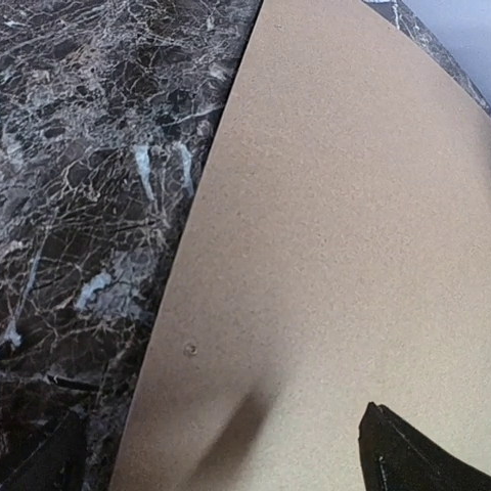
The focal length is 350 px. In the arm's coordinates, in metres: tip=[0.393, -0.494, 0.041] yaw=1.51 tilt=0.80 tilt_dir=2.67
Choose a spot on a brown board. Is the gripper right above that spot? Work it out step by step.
Brown board: pixel (350, 270)
Where the gripper would land: (200, 420)
Gap right in the picture ≈ 0.071 m
Gap up in the picture ≈ 0.057 m
Picture right, in the arm's axes = (cos(yaw), sin(yaw)) = (cos(1.51), sin(1.51)) = (0.061, 0.998)
Picture up, in the arm's axes = (-sin(yaw), cos(yaw)) = (-0.998, 0.061)
Move = gap right × picture right + gap up × picture up = 0.071 × (0.061, 0.998) + 0.057 × (-0.998, 0.061) = (-0.053, 0.074) m
Goal = tip + move = (0.393, -0.494) + (-0.053, 0.074) = (0.340, -0.420) m
Distance to move = √((-0.053)² + 0.074²) = 0.091 m
Lined up (within 0.02 m)? 0.091 ≥ 0.02, so no
